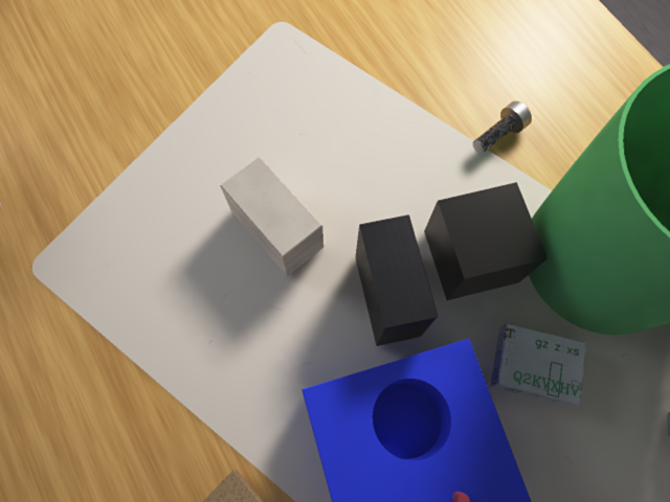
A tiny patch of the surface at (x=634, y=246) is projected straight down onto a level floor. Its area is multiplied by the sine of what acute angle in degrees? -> 1
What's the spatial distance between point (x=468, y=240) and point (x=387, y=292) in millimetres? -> 65
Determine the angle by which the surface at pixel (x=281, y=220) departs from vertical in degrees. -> 90
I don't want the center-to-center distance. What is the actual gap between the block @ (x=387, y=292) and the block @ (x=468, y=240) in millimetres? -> 23
